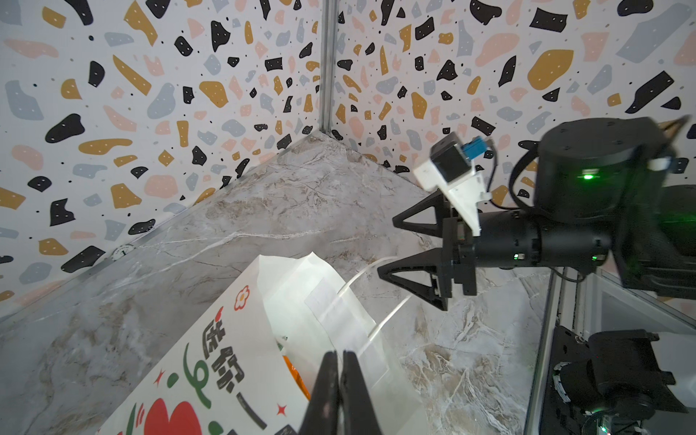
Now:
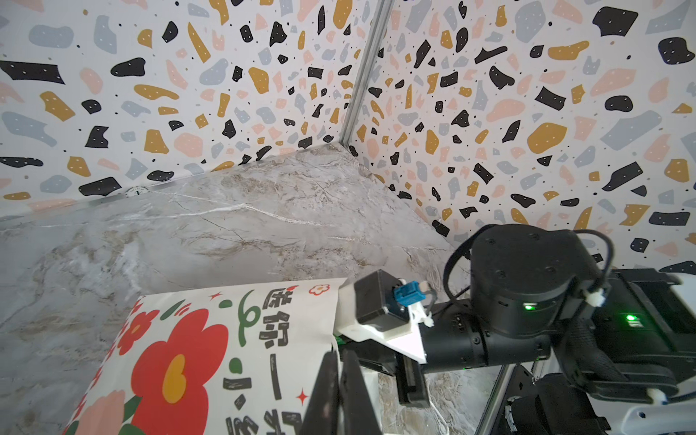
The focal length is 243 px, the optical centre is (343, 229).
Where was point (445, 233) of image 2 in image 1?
hidden
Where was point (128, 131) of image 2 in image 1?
[90, 195]
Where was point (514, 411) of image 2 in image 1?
[564, 380]
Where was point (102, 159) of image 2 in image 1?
[74, 232]
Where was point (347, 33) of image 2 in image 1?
[298, 7]
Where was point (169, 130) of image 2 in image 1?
[134, 179]
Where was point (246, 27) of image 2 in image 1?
[181, 39]
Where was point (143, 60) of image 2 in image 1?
[77, 115]
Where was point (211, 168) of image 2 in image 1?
[192, 201]
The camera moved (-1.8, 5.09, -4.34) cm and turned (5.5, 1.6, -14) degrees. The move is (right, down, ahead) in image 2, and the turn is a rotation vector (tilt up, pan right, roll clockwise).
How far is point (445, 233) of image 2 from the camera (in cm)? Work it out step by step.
In image 1: hidden, so can't triangulate
Estimated depth ≈ 75.6 cm
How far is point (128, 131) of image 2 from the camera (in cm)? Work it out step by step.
In image 1: (90, 195)
Lens distortion: small
With the camera's turn undone = (90, 195) rotated by (-5.5, -1.6, 14) degrees = (94, 156)
Shift in x = 94 − 128 = -34 px
Pixels from centre = 94 − 343 = -249 px
Depth = (focal length × move right − pixels from centre × move ahead) / shift = (243 × (-1.8) − (-249) × (-4.34)) / (-34) = (-437.4 − 1080.66) / (-34) = -1518.06 / (-34) = 44.6 cm
